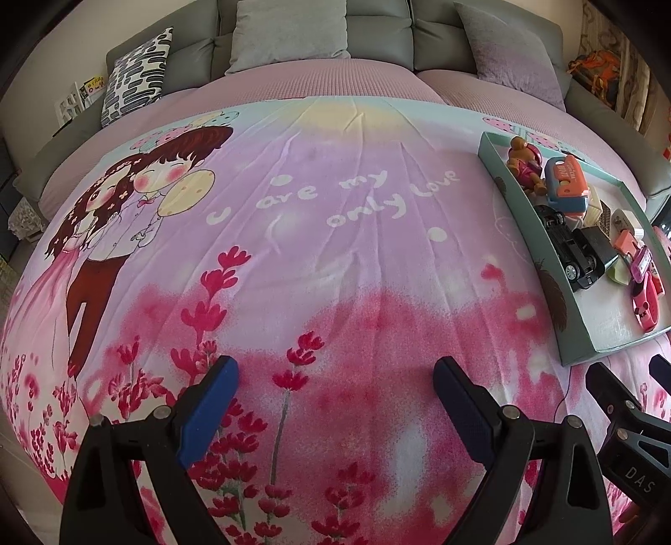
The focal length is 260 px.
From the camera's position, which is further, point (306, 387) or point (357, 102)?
point (357, 102)

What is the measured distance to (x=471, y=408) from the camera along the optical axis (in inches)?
2.93

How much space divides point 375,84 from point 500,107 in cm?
27.4

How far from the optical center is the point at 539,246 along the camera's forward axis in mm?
136

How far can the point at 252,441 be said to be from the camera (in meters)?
0.100

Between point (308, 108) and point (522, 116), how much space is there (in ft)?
1.498

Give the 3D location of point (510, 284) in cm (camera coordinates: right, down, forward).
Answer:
(11.3, -0.3, 13.8)

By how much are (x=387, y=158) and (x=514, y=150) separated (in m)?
0.133

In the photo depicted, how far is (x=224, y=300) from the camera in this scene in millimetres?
142

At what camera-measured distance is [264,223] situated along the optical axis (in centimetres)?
17.4

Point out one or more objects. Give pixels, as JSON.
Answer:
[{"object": "tray", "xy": [574, 320]}]

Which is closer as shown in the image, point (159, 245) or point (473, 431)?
point (473, 431)

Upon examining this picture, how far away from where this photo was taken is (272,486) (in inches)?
3.48

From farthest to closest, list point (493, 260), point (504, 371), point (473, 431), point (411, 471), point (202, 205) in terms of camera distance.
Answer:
point (202, 205) > point (493, 260) > point (504, 371) > point (411, 471) > point (473, 431)

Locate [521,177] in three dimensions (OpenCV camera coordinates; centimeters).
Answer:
(16.7, -9.9, 16.8)

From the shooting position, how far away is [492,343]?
0.119 m

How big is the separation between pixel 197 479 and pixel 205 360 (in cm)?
6.6

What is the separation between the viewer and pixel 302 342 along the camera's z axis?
128mm
